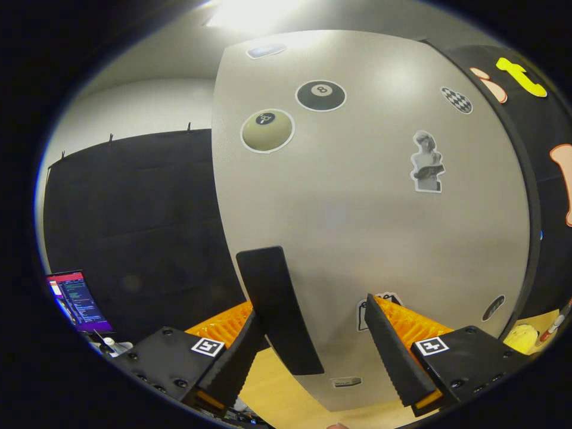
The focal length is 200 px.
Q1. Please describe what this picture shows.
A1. A wide-angle view shows a two-fingered gripper with orange ribbed pads in front of a pale, sticker-decorated panel bearing a black bar, with black curtains in the background.

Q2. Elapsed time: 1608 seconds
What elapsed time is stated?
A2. The stated elapsed time is 1608 seconds.

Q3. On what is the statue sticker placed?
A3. On the pale panel

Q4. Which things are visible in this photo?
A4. The photo shows a pale panel with stickers and a black bar, black curtains, a lit screen, a ceiling light and two gripper fingers.

Q5. How far is the grey statue-bust sticker @ [428, 162] from the point @ [364, 226]?
A5. As the crow flies, the grey statue-bust sticker @ [428, 162] to the point @ [364, 226] is 0.096 metres.

Q6. Please report the distance between the lens and the door handle @ [277, 309].
A6. The door handle @ [277, 309] is at a depth of 0.116 metres.

